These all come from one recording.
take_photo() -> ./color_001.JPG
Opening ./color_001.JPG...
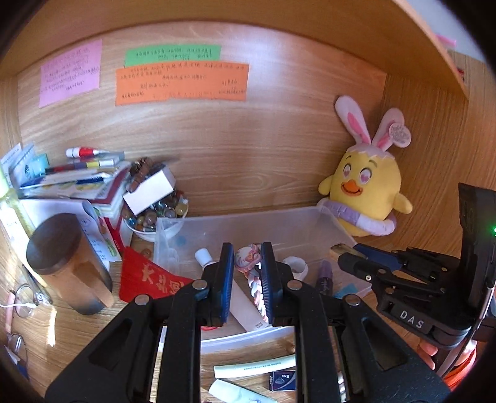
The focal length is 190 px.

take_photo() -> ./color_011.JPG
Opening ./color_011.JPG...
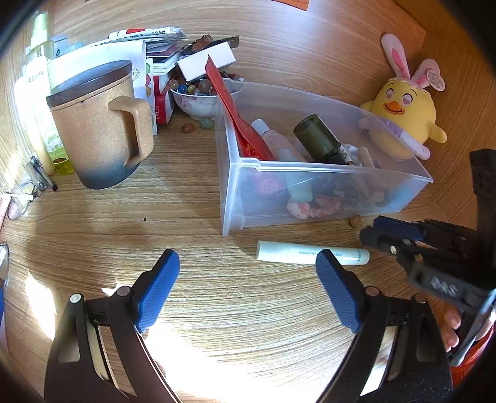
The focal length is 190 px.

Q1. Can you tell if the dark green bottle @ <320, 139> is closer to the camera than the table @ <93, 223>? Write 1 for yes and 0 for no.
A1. 0

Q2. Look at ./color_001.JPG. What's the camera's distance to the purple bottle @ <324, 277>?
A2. 23.6 cm

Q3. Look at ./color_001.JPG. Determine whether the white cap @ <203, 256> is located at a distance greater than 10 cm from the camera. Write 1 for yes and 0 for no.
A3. 1

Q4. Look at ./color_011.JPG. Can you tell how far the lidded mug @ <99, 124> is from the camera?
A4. 10.8 cm

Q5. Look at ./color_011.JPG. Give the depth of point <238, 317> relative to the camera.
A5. 11.4 cm

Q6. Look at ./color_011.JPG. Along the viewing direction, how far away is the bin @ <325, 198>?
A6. 14.3 cm

